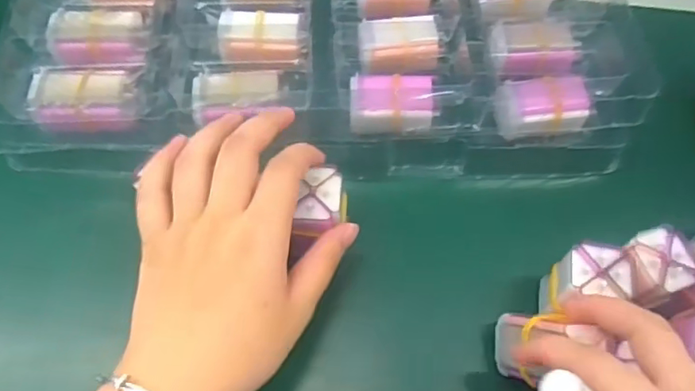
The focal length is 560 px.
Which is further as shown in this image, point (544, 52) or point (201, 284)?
point (544, 52)

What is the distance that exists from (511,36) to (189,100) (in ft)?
0.74

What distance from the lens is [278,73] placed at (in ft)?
1.23

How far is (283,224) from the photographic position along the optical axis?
274 millimetres

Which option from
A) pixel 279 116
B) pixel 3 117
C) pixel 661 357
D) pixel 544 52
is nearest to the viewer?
pixel 661 357

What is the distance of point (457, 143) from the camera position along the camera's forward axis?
0.36 metres

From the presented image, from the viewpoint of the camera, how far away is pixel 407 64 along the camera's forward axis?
38.9 cm

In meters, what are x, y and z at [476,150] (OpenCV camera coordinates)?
(0.086, -0.030, 0.363)

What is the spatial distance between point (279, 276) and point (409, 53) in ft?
0.64

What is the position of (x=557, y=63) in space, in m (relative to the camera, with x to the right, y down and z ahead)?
(0.149, -0.093, 0.383)

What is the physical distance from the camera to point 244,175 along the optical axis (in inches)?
11.01

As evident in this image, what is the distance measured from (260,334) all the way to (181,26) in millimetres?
221

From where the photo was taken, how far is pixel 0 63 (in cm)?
35.4

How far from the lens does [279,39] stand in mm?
391

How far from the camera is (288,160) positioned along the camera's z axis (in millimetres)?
287

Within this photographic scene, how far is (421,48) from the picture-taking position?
1.266ft

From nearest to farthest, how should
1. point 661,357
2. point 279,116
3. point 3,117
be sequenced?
point 661,357 → point 279,116 → point 3,117

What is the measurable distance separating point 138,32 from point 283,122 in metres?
0.15

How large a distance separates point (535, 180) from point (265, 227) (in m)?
0.20

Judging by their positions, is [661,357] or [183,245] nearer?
[661,357]

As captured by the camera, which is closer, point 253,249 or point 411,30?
point 253,249

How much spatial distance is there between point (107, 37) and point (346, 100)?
0.555ft

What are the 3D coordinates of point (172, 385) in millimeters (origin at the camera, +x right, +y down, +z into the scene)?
(-73, 80, 242)
